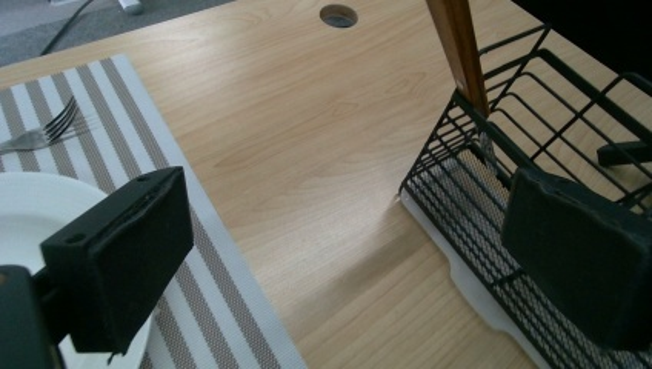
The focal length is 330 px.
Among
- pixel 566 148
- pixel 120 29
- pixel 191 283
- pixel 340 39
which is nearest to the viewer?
pixel 191 283

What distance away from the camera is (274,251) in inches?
10.34

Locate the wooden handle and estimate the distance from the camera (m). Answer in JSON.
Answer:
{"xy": [462, 46], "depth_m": 0.145}

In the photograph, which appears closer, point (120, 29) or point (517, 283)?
point (517, 283)

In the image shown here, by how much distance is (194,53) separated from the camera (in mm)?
367

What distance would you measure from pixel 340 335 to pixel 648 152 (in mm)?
328

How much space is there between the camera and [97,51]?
1.163ft

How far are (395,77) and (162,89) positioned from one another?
0.816 ft

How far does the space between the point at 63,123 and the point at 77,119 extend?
0.012 metres

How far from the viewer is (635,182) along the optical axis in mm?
335

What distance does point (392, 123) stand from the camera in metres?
0.341

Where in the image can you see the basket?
(492, 177)

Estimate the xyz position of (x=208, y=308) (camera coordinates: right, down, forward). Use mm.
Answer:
(-84, 88, 236)

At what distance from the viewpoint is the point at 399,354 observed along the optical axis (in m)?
0.234

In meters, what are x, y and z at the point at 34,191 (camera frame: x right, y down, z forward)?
(-0.205, 0.005, 0.232)

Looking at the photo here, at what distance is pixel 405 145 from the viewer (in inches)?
12.90

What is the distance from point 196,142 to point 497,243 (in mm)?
277

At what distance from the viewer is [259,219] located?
27.5cm

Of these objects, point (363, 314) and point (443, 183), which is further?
point (443, 183)
